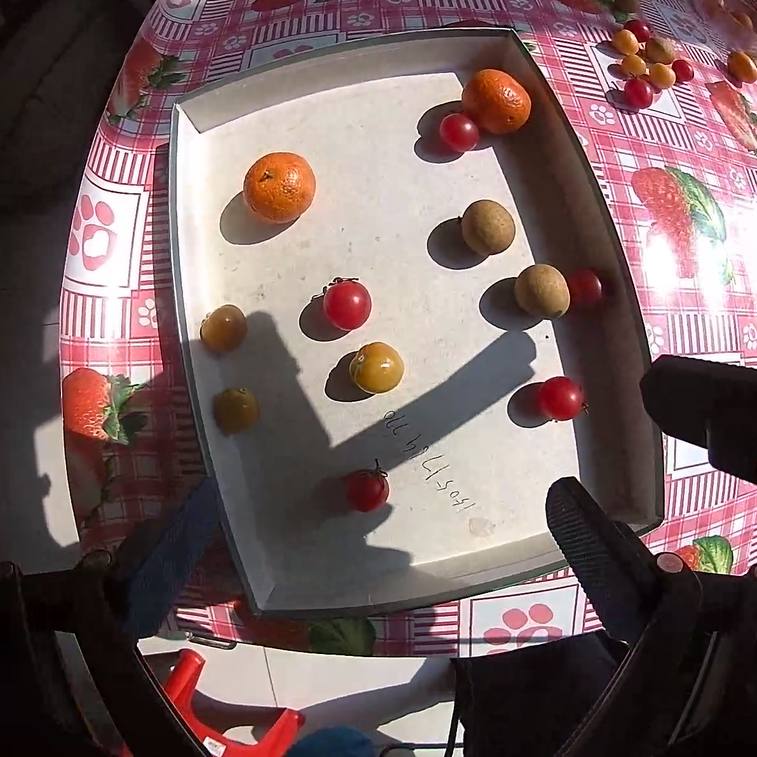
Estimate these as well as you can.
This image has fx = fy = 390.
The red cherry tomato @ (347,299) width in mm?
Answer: 22 millimeters.
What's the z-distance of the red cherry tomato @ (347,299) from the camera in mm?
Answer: 173 millimeters.
